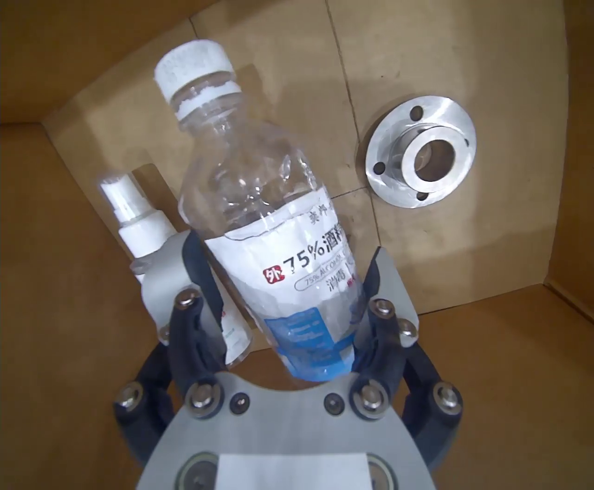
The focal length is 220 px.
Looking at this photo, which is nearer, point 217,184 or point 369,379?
point 369,379

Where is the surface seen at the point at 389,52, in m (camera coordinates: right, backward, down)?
(0.059, -0.123, -0.115)

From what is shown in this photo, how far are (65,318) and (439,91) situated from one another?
27.2 centimetres

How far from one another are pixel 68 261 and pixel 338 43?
0.718 feet

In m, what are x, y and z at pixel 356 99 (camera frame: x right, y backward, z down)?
(0.043, -0.136, -0.093)

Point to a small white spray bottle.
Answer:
(139, 232)

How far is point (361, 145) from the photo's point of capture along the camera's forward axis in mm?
148

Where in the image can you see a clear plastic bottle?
(260, 223)

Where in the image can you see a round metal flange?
(420, 151)

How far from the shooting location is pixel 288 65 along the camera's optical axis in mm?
129

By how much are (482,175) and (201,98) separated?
0.617ft

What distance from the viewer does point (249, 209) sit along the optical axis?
0.300ft

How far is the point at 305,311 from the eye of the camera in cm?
10.3

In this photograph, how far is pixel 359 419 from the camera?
0.179 ft

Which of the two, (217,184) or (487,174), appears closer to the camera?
(217,184)

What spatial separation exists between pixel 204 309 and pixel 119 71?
15.9cm

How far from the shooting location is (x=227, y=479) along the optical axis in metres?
0.044

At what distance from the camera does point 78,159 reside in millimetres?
154

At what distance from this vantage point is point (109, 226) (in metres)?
0.179
